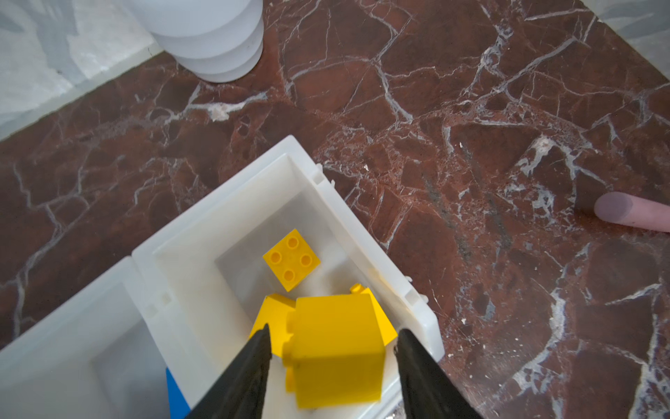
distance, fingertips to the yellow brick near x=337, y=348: 0.3 cm
